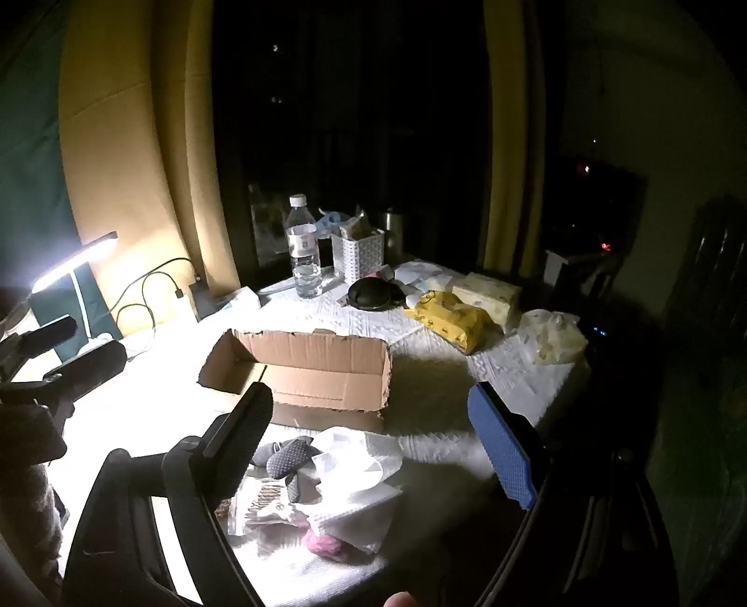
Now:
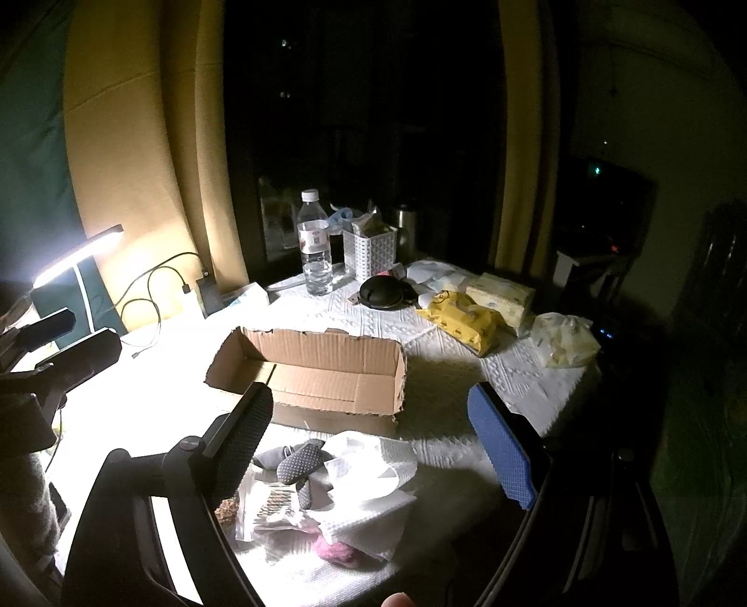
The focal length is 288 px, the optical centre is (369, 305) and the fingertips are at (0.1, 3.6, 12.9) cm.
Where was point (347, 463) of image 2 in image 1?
[334, 458]
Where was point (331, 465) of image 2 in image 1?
[318, 460]
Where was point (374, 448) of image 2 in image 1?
[359, 443]
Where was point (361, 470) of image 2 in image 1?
[347, 464]
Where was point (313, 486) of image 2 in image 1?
[302, 480]
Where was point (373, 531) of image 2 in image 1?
[360, 523]
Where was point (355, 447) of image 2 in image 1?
[342, 442]
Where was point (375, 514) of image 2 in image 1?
[361, 507]
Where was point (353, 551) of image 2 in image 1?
[341, 543]
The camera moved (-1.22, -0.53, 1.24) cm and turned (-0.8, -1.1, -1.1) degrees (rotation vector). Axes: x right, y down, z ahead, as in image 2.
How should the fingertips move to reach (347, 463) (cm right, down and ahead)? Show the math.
Same point in image 1: (334, 458)
Lens distortion: too large to triangulate
Depth by eye ≈ 26.6 cm
Right of the camera ≈ -2.3 cm
Down from the camera ≈ 16.4 cm
Offset = (right, down, depth) − fingertips = (-2.3, 16.4, 26.6) − (0.1, 3.6, 12.9) = (-2.4, 12.8, 13.7) cm
Between the fingers? no
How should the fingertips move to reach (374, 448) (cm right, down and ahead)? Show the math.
Same point in image 1: (359, 443)
Lens distortion: too large to triangulate
Depth by eye ≈ 25.9 cm
Right of the camera ≈ 0.5 cm
Down from the camera ≈ 14.1 cm
Offset = (right, down, depth) − fingertips = (0.5, 14.1, 25.9) − (0.1, 3.6, 12.9) = (0.4, 10.5, 13.0) cm
Between the fingers? no
